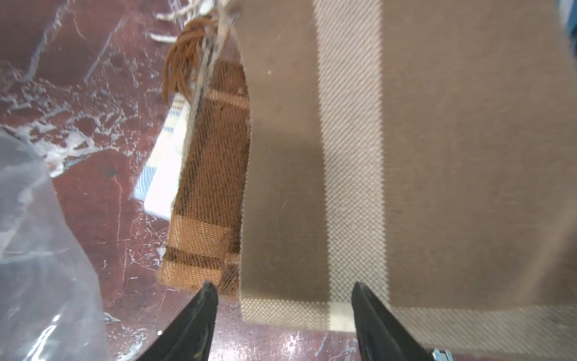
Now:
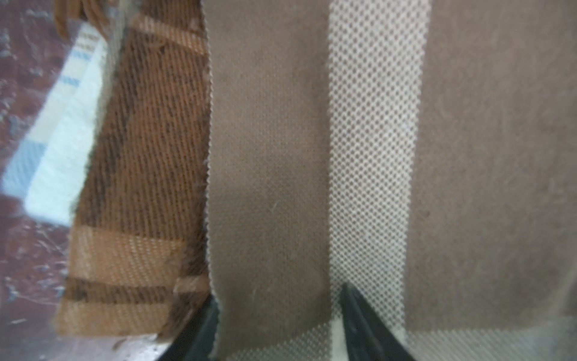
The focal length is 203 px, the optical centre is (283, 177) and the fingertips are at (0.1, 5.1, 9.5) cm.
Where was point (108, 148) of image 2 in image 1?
[191, 169]
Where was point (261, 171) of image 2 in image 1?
[277, 181]
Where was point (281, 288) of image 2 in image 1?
[286, 261]
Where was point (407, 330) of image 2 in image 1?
[391, 306]
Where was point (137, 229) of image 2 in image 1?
[205, 218]
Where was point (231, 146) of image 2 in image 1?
[260, 165]
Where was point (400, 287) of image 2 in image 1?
[384, 271]
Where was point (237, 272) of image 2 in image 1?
[258, 245]
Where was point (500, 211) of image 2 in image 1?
[462, 211]
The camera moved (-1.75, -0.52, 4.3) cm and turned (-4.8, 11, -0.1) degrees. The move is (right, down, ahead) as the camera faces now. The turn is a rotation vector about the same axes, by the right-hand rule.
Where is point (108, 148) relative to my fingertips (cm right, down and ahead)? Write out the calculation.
Match in image 1: (191, 169)
Lens distortion: small
Without the rotation = (191, 169) rotated by (4.8, -11, 0.1) degrees = (138, 150)
Parallax in x = 138 - 108 = 30 px
Pixels from centre = 138 - 283 = -145 px
Depth = (focal length * move right - pixels from centre * move ahead) / parallax = (203 * (-1.75) - (-145) * 4.3) / 30 = (-355.25 - (-623.5)) / 30 = 268.25 / 30 = 8.9 cm
Right of the camera = (x - centre x) * depth / focal length = (108 - 283) * 8.9 / 203 = -7.7 cm
Down from the camera = (y - centre y) * depth / focal length = (148 - 177) * 8.9 / 203 = -1.3 cm
Offset = (right, down, depth) - fingertips = (-7.7, -1.3, 8.9) - (0.1, 5.1, 9.5) = (-7.8, -6.4, -0.6) cm
Between the fingers? no
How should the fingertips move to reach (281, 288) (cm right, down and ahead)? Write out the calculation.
Match in image 1: (286, 261)
Lens distortion: small
Without the rotation = (286, 261) rotated by (4.8, -11, 0.1) degrees = (247, 243)
Parallax in y = 243 - 288 = -45 px
Pixels from centre = 243 - 177 = 66 px
Depth = (focal length * move down - pixels from centre * move ahead) / parallax = (203 * (-0.52) - 66 * 4.3) / (-45) = (-105.56 - 283.8) / (-45) = -389.36 / (-45) = 8.7 cm
Right of the camera ~ -0.1 cm
Down from the camera ~ 4.4 cm
Offset = (right, down, depth) - fingertips = (-0.1, 4.4, 8.7) - (0.1, 5.1, 9.5) = (-0.2, -0.7, -0.8) cm
Between the fingers? yes
